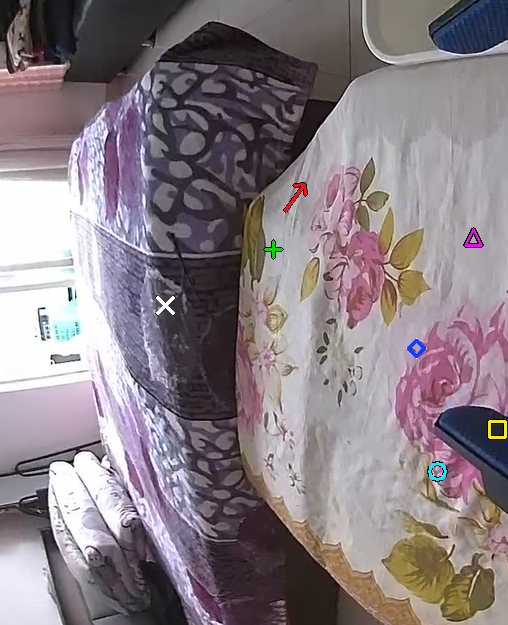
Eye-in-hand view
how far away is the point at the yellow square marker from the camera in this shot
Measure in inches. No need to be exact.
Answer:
4
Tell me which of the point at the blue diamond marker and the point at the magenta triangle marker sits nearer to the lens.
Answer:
point at the magenta triangle marker
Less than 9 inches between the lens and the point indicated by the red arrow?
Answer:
no
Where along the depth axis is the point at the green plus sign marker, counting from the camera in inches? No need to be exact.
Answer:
20
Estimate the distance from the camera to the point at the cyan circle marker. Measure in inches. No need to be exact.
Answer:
13
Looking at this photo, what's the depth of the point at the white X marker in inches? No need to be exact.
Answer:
25
